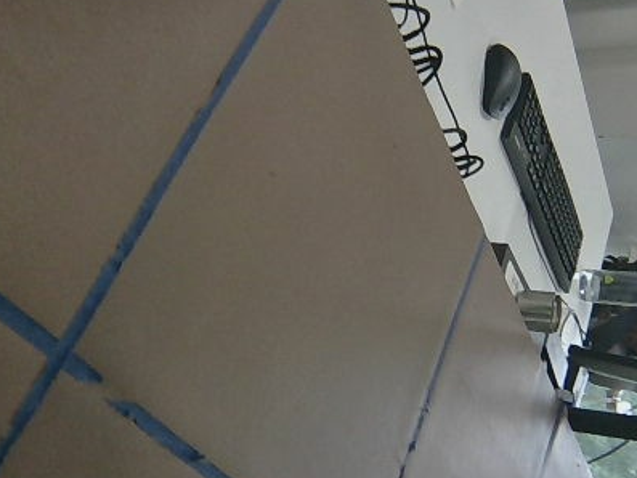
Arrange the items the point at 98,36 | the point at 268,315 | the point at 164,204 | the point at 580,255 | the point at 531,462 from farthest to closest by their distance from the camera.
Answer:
the point at 580,255 > the point at 531,462 > the point at 268,315 > the point at 164,204 > the point at 98,36

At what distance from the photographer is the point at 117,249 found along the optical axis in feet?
1.351

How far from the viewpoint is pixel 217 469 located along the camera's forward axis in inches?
19.04

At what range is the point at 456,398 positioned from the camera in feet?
2.613

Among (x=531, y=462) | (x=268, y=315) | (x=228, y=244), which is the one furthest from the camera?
(x=531, y=462)

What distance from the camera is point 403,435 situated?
70.0 centimetres

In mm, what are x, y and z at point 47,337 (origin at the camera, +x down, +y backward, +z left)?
(49, -376, 135)

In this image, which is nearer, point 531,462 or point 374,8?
point 374,8

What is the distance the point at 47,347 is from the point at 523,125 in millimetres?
938

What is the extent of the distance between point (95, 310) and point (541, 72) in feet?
3.445

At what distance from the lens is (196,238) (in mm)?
461

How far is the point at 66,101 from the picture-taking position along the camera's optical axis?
0.382m

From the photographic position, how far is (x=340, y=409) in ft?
1.990

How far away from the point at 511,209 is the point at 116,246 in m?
0.862

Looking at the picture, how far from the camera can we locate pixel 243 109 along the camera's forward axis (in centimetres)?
49.3

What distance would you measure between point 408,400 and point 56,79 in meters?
0.455

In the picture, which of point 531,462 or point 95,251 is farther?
point 531,462

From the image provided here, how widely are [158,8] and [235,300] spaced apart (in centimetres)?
18.5

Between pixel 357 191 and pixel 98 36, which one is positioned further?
pixel 357 191

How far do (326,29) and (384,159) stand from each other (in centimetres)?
13.0

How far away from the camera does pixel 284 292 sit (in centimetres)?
53.7

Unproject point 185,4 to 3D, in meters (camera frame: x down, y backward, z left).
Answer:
(-0.138, -0.447, 0.078)

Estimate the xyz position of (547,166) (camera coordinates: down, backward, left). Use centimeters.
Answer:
(-12.5, -126.8, -39.2)
